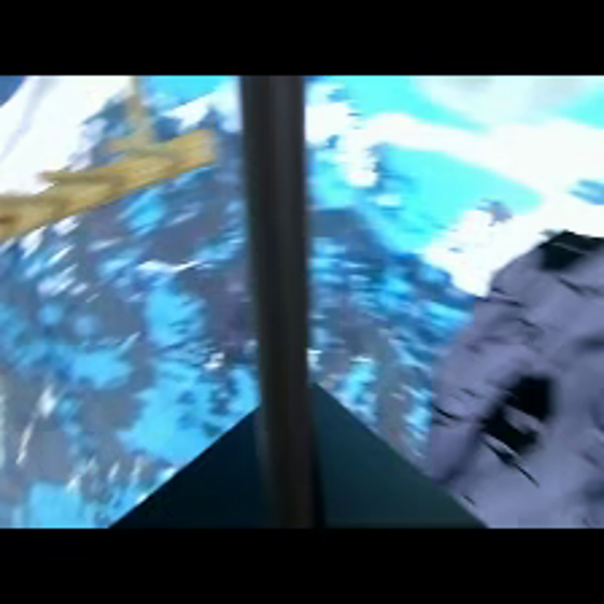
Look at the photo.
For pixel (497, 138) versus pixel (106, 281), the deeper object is pixel (106, 281).
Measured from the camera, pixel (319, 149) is 37.9 centimetres away.
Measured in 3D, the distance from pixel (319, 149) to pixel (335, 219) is 4.2 centimetres.
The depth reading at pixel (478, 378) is 37.1 centimetres.
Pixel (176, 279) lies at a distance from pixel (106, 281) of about 4.8 centimetres.
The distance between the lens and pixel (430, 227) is 37.4 centimetres.
